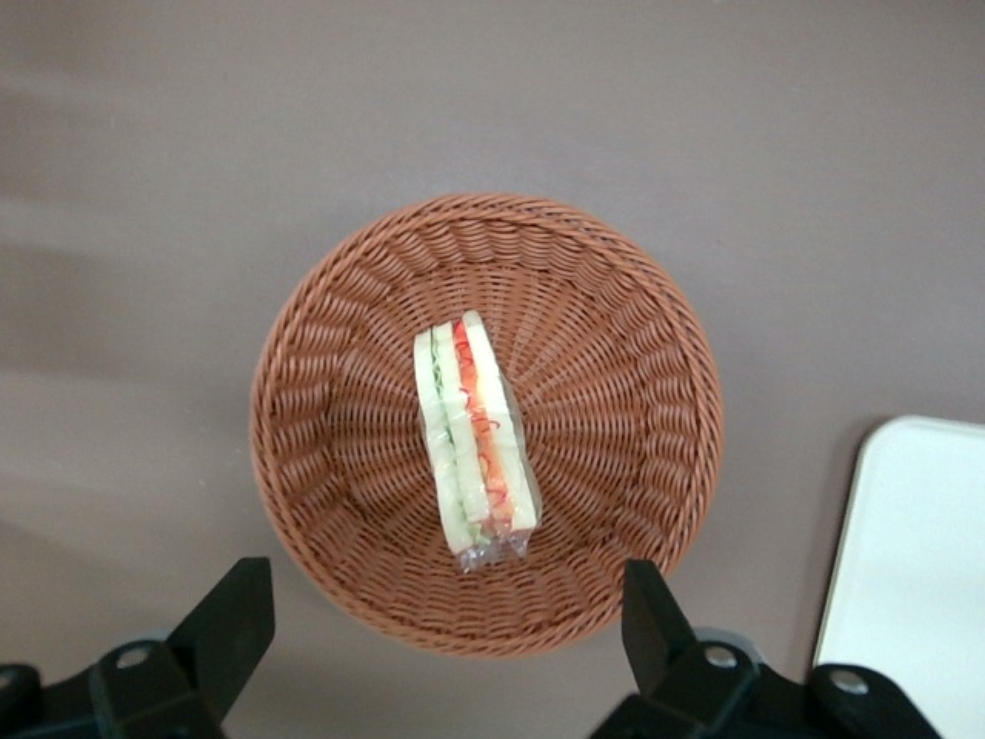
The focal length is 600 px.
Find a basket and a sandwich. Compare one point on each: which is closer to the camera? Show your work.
Basket: at (647, 362), depth ≈ 39.6 cm
Sandwich: at (474, 439), depth ≈ 32.3 cm
Comparison: 32.3 < 39.6
Closer to the camera: sandwich
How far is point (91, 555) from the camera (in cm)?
42.9
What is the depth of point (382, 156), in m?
0.402
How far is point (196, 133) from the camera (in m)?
0.398
